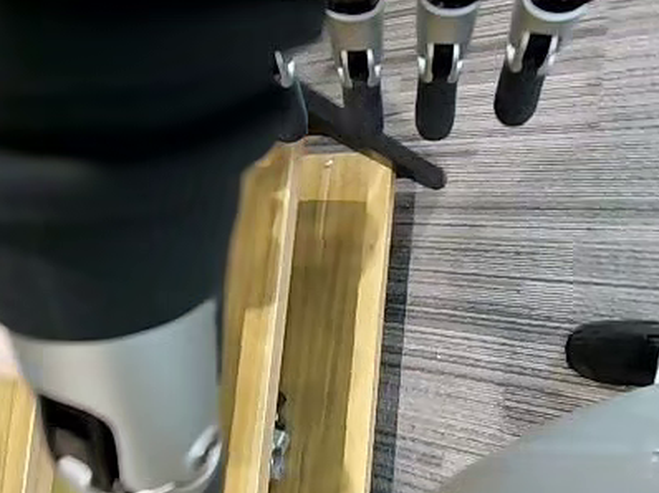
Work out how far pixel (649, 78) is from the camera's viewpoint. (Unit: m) Approx. 0.553m
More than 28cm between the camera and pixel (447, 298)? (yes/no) Yes
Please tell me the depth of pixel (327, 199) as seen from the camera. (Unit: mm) Approx. 621mm
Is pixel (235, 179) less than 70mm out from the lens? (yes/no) Yes
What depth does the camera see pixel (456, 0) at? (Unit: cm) Approx. 13.0cm
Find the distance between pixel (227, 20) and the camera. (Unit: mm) Approx. 49mm
